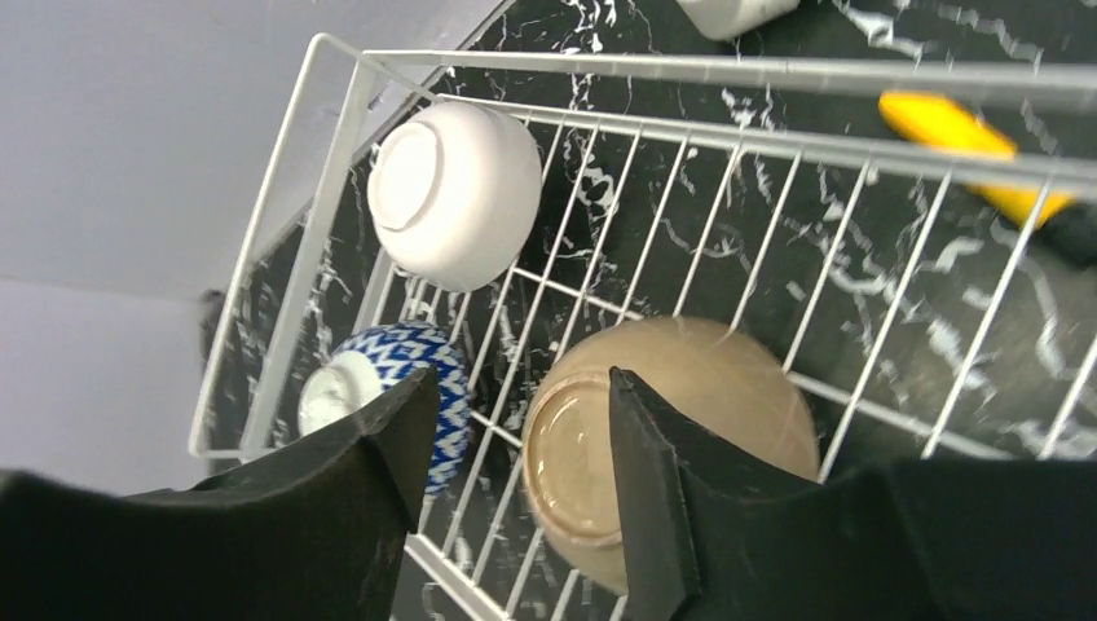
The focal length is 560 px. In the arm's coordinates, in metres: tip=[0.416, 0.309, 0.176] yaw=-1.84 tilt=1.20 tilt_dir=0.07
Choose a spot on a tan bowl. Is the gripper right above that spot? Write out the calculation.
Tan bowl: pixel (705, 388)
Where the gripper would land: (745, 401)
Error right in the image ~ 0.025 m (measured in the arm's xy plane; from this camera angle, the point appears left of the landing spot)
Error up in the image ~ 0.000 m
Image right, in the arm's axes = (cos(yaw), sin(yaw)) = (cos(-1.84), sin(-1.84)) = (-0.266, -0.964)
Image up, in the arm's axes = (-sin(yaw), cos(yaw)) = (0.964, -0.266)
Move = error right * image right + error up * image up = 0.025 * (-0.266, -0.964) + 0.000 * (0.964, -0.266) = (-0.007, -0.024) m
Goal = tip + move = (0.416, 0.309) + (-0.007, -0.024) = (0.409, 0.285) m
Length of the move = sqrt((-0.007)**2 + (-0.024)**2) = 0.025 m
Lined up (within 0.02 m)? 0.025 >= 0.02, so no
